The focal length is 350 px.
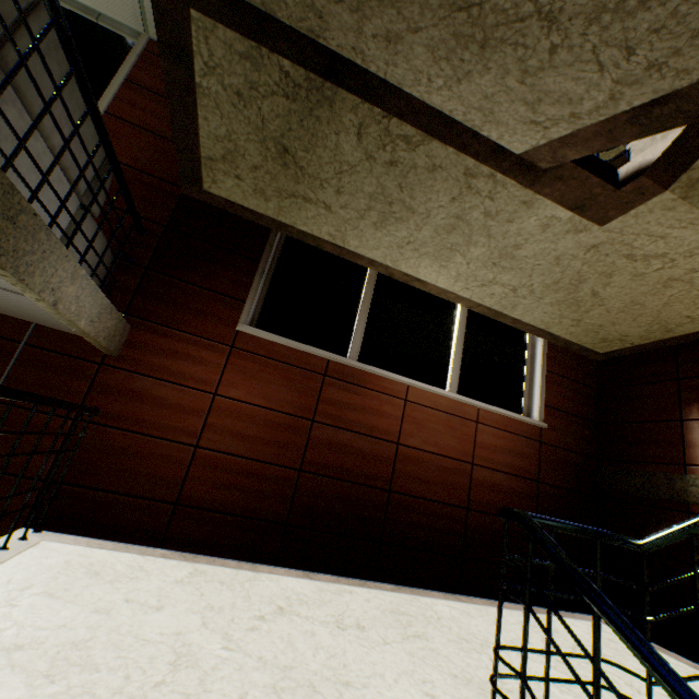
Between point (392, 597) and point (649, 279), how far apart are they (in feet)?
12.6

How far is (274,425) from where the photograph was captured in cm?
350

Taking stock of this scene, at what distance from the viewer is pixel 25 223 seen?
156 centimetres

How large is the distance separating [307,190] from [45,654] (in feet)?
11.2

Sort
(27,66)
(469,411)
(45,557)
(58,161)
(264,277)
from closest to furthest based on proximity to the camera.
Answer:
(27,66)
(58,161)
(45,557)
(264,277)
(469,411)

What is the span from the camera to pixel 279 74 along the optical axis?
2.34 m

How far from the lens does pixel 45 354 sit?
300cm

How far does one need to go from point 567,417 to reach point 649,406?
90cm

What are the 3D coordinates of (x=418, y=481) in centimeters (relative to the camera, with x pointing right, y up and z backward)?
(77, -146, -387)

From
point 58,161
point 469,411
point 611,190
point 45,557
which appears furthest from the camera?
point 469,411

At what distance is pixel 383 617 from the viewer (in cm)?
264

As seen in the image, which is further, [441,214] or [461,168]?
[441,214]

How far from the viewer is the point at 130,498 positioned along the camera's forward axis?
297cm

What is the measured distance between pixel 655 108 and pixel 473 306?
307cm

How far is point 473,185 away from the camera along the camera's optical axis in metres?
2.81

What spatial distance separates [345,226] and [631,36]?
8.54 feet

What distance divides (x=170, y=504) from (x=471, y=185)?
3697mm

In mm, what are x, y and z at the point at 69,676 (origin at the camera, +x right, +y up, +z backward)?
(-1082, -1263, -1350)

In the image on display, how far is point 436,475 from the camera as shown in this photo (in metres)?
3.96

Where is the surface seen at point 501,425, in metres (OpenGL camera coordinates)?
(1.92, -0.96, -4.41)

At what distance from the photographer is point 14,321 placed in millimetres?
2986

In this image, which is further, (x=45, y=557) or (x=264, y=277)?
(x=264, y=277)

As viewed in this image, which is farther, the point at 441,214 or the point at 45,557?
the point at 441,214
